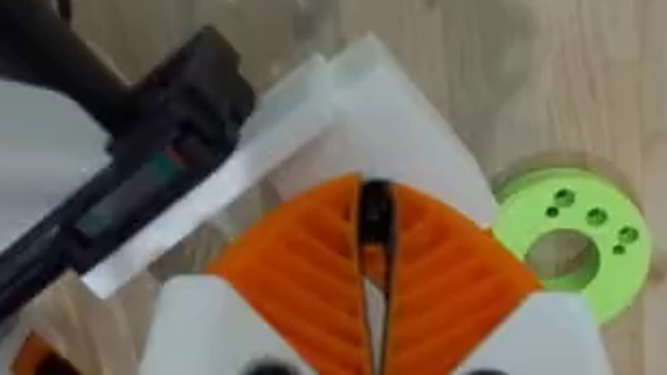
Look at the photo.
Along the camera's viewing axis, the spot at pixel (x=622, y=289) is 39.1 cm out.
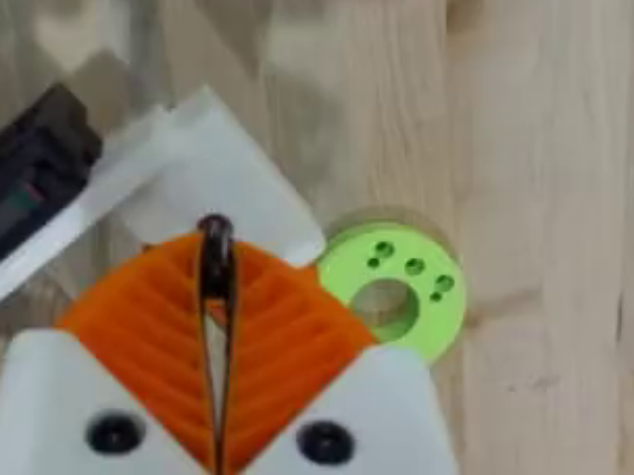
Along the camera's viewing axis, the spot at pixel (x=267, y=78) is 37.8 cm out.
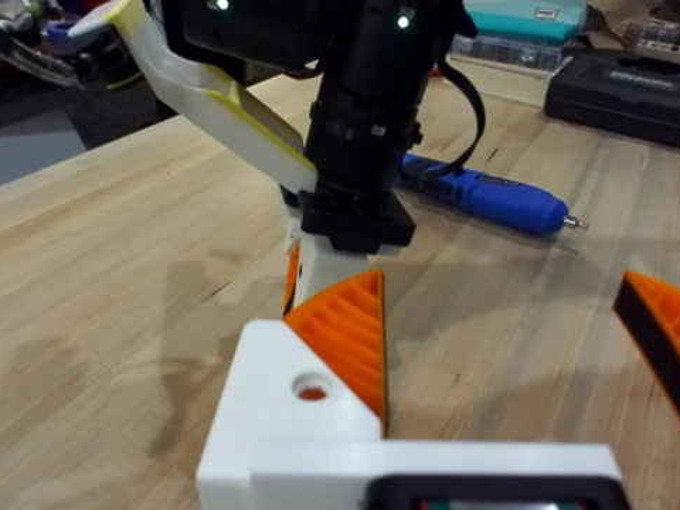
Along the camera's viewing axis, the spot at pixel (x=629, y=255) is 48.8 cm out.
